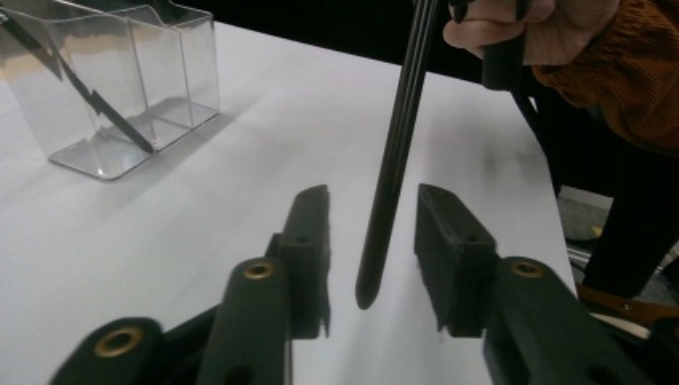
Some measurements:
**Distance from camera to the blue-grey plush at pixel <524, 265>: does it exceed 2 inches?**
Not in this picture

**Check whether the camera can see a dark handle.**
Yes

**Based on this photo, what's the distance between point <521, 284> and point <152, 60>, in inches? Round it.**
10

